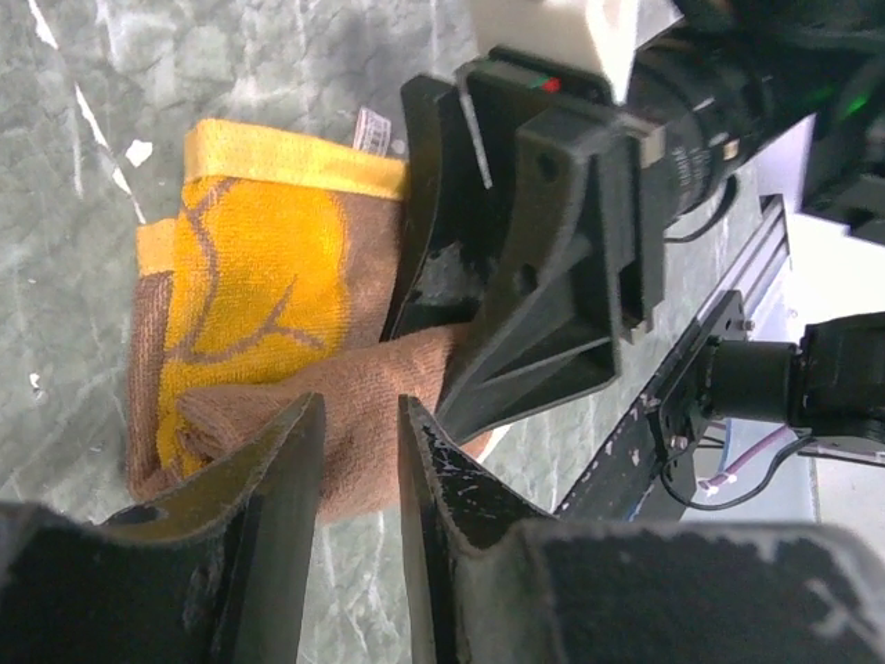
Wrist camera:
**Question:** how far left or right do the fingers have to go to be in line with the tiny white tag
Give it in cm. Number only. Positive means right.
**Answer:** 0.1

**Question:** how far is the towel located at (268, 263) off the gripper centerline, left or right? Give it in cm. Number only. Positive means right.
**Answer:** -3.1

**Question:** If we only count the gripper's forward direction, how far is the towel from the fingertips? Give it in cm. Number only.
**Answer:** 5.8

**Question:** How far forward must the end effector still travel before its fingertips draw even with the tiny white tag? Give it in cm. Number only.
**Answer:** 14.0

